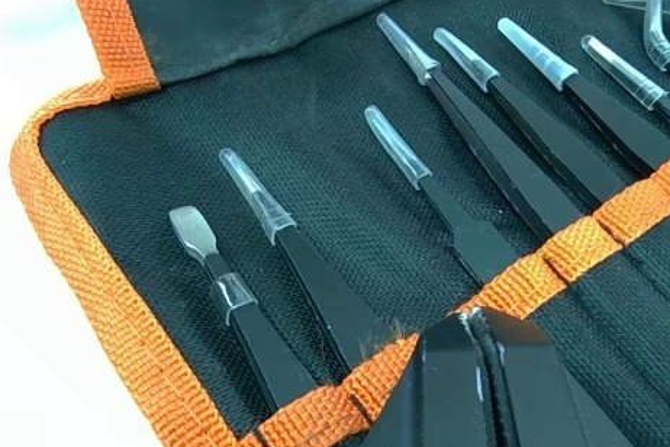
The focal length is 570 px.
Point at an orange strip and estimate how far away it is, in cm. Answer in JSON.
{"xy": [128, 70], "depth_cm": 13.2}
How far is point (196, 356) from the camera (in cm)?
10.6
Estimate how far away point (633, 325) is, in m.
0.108
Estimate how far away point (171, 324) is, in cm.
10.8
